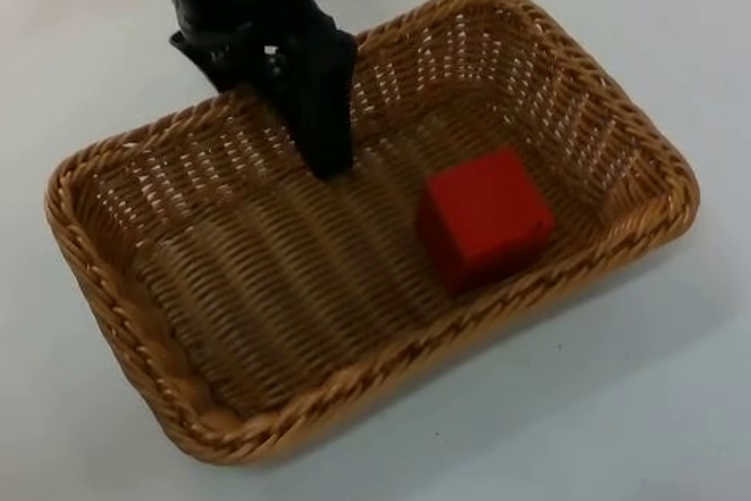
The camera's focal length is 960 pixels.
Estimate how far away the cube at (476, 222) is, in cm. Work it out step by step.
True size ≈ 6.7 cm
Edge pixels: (425, 249), (538, 192)
Apparent size = √((538 − 425)² + (249 − 192)²) = 127 px
Distance from the camera = focal length × true size ÷ apparent size = 960 × 6.7 ÷ 127 = 50.6 cm
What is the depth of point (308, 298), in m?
0.517
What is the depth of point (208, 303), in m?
0.516
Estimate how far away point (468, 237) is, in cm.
47.3
